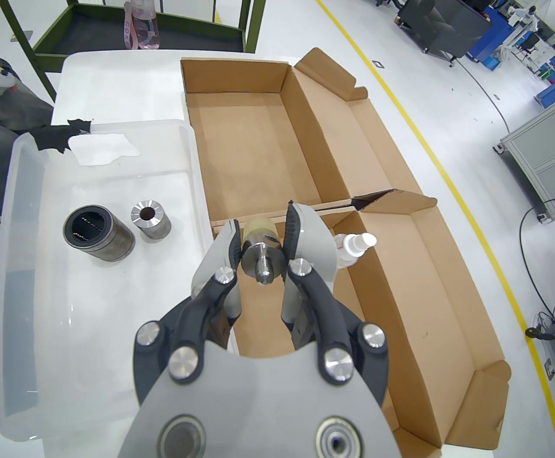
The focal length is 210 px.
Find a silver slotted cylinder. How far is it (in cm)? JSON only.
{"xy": [149, 217], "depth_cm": 27.0}
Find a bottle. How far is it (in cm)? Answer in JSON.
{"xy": [145, 23], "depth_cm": 63.1}
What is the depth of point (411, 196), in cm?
33.8
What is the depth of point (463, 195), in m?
1.517
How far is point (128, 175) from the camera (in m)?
0.317
